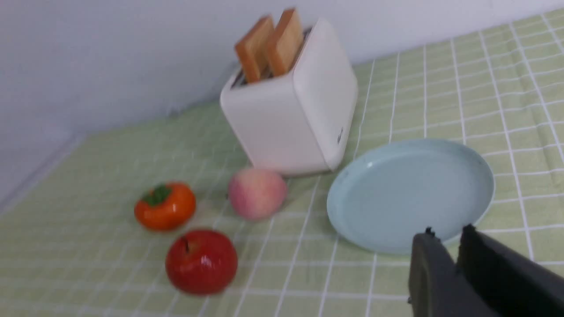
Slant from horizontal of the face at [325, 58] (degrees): 87
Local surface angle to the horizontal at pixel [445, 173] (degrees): 2
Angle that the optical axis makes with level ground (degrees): 31
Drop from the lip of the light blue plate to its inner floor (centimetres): 1.5
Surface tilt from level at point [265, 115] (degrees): 89
